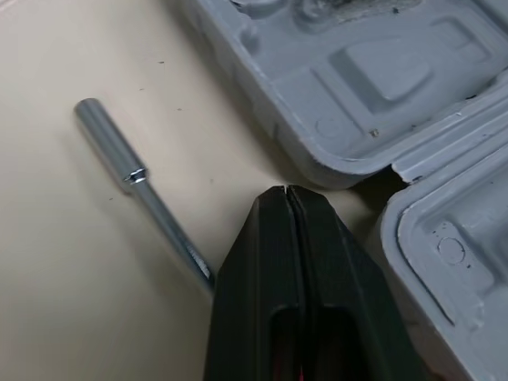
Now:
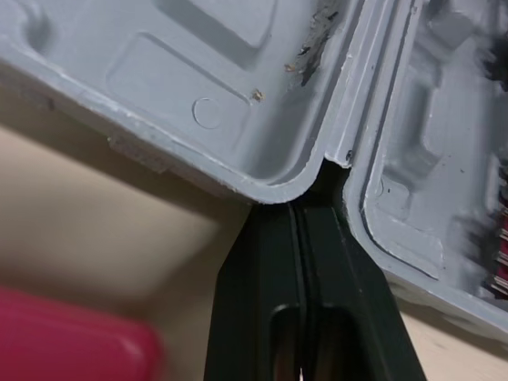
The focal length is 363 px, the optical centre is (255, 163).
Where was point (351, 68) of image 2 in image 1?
moved
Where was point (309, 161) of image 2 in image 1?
moved
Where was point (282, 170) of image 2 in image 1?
moved
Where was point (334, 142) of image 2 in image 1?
moved
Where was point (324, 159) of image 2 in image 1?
moved
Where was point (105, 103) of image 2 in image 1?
moved
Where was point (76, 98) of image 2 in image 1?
moved
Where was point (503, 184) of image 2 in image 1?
out of view
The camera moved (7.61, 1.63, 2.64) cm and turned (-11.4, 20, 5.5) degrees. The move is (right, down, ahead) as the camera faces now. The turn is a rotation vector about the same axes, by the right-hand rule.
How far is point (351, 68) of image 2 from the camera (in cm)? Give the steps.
Match in image 1: it moved, so can't triangulate
Depth by eye ≈ 9.2 cm
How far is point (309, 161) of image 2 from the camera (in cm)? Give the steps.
Match in image 1: it moved, so can't triangulate
Depth by eye ≈ 7.9 cm
